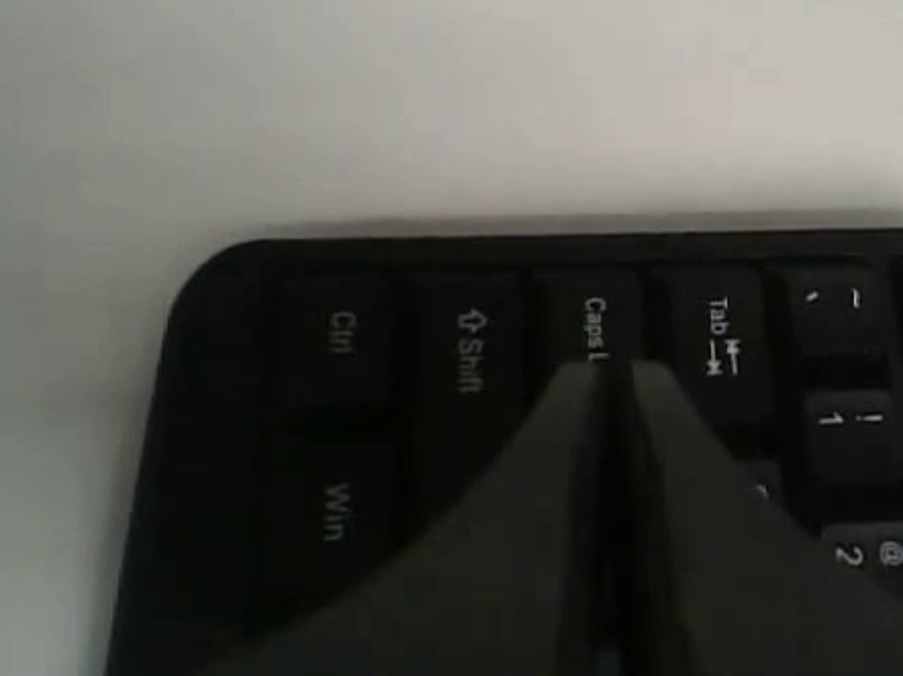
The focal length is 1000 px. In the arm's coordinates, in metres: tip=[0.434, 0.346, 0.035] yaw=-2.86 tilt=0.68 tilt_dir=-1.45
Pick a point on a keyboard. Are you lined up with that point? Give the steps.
Keyboard: at (344, 380)
Spot straight below the gripper: (566, 497)
Gap right in the image ≈ -0.034 m
Gap up in the image ≈ 0.015 m
Image right, in the arm's axes = (cos(yaw), sin(yaw)) = (cos(-2.86), sin(-2.86)) = (-0.961, -0.278)
Image up, in the arm's axes = (-sin(yaw), cos(yaw)) = (0.278, -0.961)
Move = gap right * image right + gap up * image up = -0.034 * (-0.961, -0.278) + 0.015 * (0.278, -0.961) = (0.037, -0.005) m
Goal = tip + move = (0.434, 0.346) + (0.037, -0.005) = (0.471, 0.341) m
Distance to move = sqrt(0.037^2 + (-0.005)^2) = 0.037 m
Lined up (within 0.02 m)? 0.037 >= 0.02, so no
